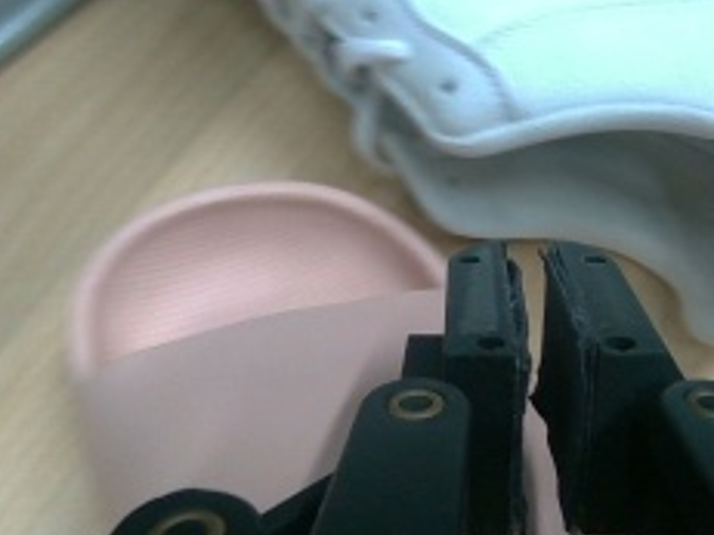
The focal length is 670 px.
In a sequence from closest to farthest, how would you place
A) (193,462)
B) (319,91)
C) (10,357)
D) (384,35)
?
(193,462), (384,35), (10,357), (319,91)

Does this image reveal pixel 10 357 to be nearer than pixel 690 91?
No

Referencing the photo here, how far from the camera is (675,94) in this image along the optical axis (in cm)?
14.5

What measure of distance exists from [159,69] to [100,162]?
1.81 inches

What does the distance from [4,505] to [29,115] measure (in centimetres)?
13.3

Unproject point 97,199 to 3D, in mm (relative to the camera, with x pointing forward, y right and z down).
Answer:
(232, -82, -22)

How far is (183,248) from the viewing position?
18.9 cm

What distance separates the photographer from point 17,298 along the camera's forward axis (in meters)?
0.214

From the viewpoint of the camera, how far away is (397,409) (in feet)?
0.237

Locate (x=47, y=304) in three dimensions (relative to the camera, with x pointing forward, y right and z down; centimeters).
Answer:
(21.2, -8.9, 1.1)

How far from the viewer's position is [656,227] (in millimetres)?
206

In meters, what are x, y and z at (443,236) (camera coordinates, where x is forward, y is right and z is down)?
(0.219, 0.029, -0.010)

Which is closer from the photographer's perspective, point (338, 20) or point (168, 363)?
point (168, 363)

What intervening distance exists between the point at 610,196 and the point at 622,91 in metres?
0.072

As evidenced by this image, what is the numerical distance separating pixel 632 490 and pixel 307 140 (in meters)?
0.187

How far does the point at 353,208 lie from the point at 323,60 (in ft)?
0.181

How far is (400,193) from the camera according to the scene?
0.229m

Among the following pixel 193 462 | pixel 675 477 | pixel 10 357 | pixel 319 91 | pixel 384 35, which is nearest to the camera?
pixel 675 477

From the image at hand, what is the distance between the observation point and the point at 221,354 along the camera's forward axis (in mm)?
146

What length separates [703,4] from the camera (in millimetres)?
155

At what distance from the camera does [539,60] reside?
151mm

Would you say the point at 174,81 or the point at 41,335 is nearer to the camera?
the point at 41,335

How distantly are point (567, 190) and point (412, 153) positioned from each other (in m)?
0.053
